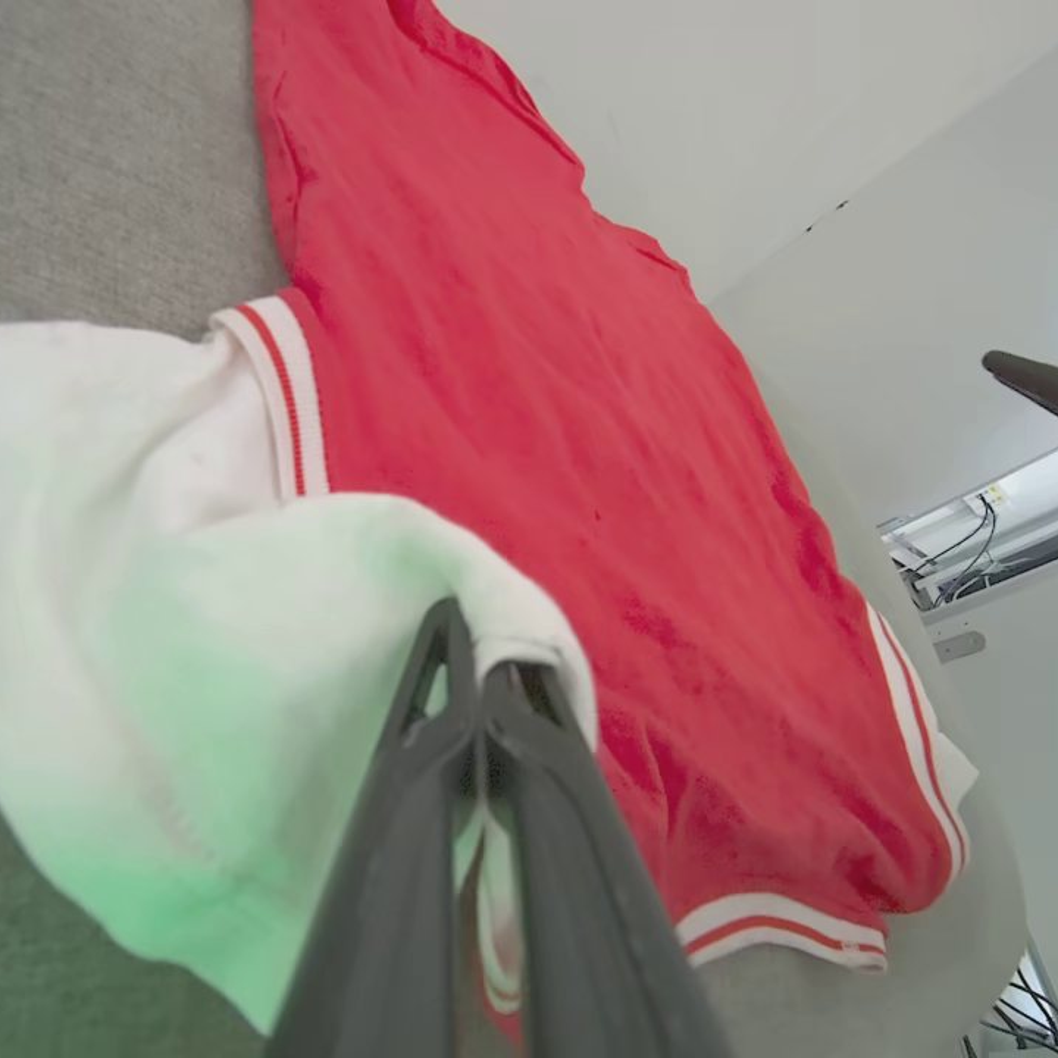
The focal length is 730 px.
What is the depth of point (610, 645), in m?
0.216
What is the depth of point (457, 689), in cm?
8.6
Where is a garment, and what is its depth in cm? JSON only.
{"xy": [513, 347], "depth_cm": 25.6}
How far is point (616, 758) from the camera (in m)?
0.193
